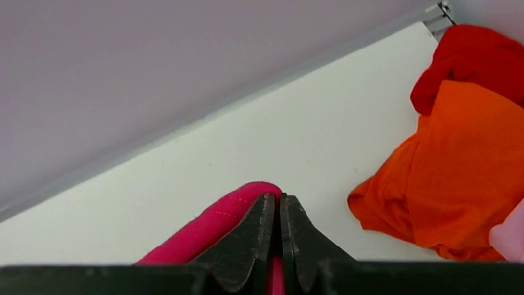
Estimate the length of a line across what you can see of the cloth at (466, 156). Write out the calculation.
True size ≈ 21.0 cm
Edge pixels: (416, 242), (502, 97)
Size in the image = √((502 - 416)² + (242 - 97)²) = 169 px
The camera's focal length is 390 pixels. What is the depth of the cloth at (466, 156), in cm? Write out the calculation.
Distance = focal length × true size / size in the image = 390 × 21.0 / 169 = 48.5 cm
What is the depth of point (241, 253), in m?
0.09
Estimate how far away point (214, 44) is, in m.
0.63
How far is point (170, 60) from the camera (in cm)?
63.1
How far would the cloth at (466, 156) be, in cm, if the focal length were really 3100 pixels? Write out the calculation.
Distance = focal length × true size / size in the image = 3100 × 21.0 / 169 = 385.2 cm
